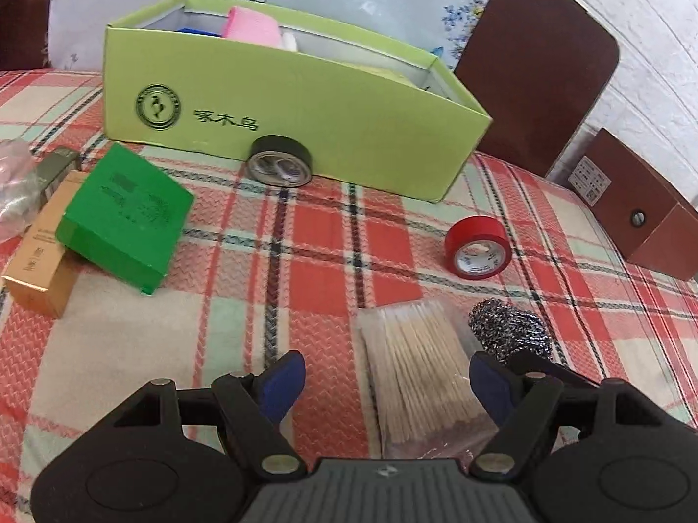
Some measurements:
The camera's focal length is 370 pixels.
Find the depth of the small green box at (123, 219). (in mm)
134 millimeters or so.

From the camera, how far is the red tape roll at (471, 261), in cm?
That's 25.0 centimeters.

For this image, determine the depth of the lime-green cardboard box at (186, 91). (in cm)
Estimated at 18.8 centimeters.

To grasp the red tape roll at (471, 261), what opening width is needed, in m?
Looks like 0.044 meters.

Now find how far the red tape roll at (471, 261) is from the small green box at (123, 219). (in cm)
Just about 21.5 centimeters.

